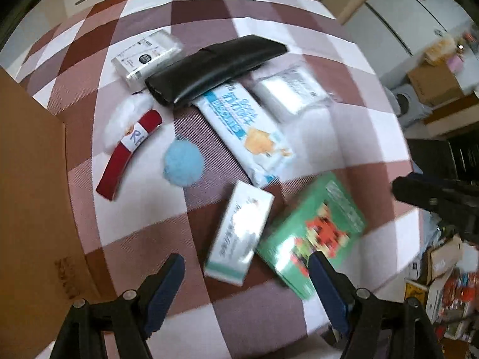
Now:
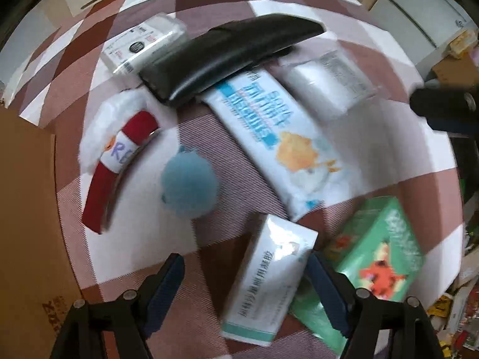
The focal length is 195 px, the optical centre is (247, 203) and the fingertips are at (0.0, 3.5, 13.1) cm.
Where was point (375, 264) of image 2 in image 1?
[318, 219]
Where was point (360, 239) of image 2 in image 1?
[304, 201]
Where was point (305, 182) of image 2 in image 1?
[264, 162]
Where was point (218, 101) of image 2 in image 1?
[204, 105]
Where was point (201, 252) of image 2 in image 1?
[190, 213]
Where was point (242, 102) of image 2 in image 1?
[221, 107]
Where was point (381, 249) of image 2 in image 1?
[322, 208]
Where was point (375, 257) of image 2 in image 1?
[317, 213]
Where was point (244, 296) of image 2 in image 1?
[221, 241]
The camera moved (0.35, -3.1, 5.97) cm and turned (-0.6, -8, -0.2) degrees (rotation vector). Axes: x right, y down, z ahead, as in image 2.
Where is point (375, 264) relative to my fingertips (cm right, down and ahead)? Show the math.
In image 1: (318, 219)
Lens distortion: too large to triangulate
Depth ≈ 11.8 cm
Right of the camera ≈ 9.7 cm
Down from the camera ≈ 4.6 cm
From the fingertips = (right, down, depth) - fingertips = (9.7, 4.6, 11.8) - (0.0, 3.5, 13.1) = (9.7, 1.1, -1.3) cm
Between the fingers? no
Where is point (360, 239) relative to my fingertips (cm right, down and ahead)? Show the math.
In image 1: (304, 201)
Lens distortion: too large to triangulate
Depth ≈ 12.1 cm
Right of the camera ≈ 8.1 cm
Down from the camera ≈ 2.6 cm
From the fingertips = (right, down, depth) - fingertips = (8.1, 2.6, 12.1) - (0.0, 3.5, 13.1) = (8.1, -0.9, -1.0) cm
Between the fingers? no
